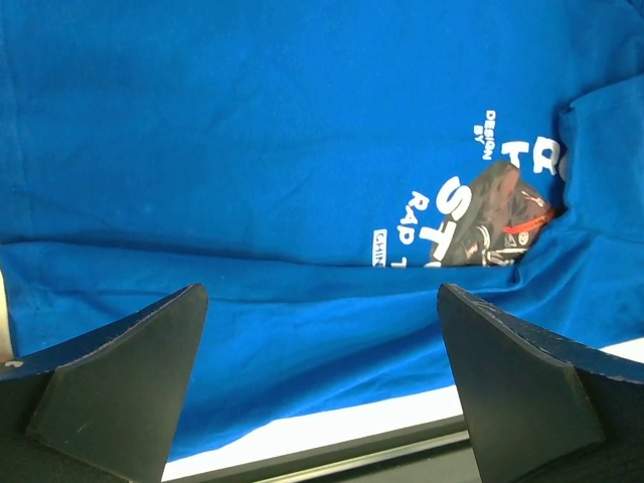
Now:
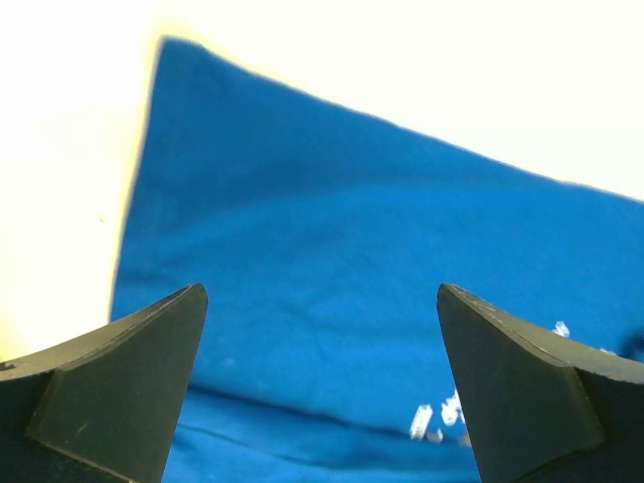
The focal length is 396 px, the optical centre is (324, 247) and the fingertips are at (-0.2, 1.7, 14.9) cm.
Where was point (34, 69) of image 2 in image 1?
out of view
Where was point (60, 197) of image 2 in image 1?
out of view
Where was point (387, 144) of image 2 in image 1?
out of view
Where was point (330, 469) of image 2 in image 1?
[294, 305]
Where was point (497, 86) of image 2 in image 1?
out of view
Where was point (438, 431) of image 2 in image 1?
[401, 260]
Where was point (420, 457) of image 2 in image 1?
[387, 282]
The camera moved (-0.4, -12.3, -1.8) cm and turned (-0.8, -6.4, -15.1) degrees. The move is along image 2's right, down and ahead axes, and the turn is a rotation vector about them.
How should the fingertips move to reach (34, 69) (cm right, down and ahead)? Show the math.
Match in image 1: out of view, so can't triangulate
Depth by eye ≈ 18.7 cm
Right of the camera ≈ -13.9 cm
Down from the camera ≈ -8.5 cm
Offset = (right, down, depth) - fingertips = (-13.9, -8.5, 18.7) - (-0.2, 1.7, 14.9) = (-13.7, -10.2, 3.8) cm
Would the fingertips close on that exact spot? no
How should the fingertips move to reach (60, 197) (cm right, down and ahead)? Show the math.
Match in image 1: out of view, so can't triangulate
Depth by eye ≈ 20.7 cm
Right of the camera ≈ -14.0 cm
Down from the camera ≈ -2.7 cm
Offset = (right, down, depth) - fingertips = (-14.0, -2.7, 20.7) - (-0.2, 1.7, 14.9) = (-13.8, -4.4, 5.8) cm
Would the fingertips close on that exact spot? no
